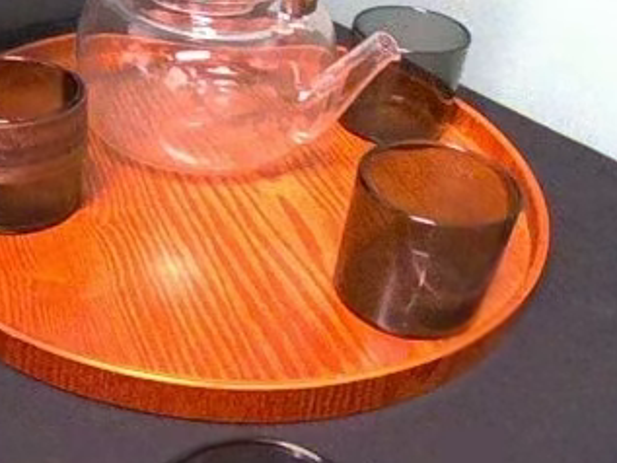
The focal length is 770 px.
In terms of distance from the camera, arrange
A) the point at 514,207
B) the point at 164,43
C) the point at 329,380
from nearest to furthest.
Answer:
1. the point at 329,380
2. the point at 514,207
3. the point at 164,43

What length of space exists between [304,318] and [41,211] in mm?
128

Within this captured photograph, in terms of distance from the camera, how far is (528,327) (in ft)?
1.138

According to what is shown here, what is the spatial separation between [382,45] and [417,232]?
110 mm

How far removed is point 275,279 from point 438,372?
8.5 cm

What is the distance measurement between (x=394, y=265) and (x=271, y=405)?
0.075m

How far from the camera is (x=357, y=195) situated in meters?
0.315

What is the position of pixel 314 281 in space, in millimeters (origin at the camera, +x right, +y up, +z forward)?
(2, -23, 349)

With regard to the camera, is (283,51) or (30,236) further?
(283,51)

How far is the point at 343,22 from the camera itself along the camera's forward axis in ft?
2.067

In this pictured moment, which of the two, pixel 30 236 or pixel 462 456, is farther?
pixel 30 236

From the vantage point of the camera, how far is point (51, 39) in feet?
1.588

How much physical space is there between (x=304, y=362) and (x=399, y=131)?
0.191m

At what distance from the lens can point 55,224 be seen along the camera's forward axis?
0.348 meters

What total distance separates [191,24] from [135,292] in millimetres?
136

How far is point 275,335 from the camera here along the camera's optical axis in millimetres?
315

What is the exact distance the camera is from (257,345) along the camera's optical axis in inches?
12.17

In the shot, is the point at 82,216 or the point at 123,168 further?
the point at 123,168

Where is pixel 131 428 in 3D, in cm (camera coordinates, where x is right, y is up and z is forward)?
(-6.4, -7.1, 26.7)

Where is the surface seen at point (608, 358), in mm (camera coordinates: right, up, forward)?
(124, -54, 338)

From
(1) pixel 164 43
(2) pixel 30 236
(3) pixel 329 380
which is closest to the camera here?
(3) pixel 329 380

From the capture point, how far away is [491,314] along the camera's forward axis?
336 mm

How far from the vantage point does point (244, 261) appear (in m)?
0.352
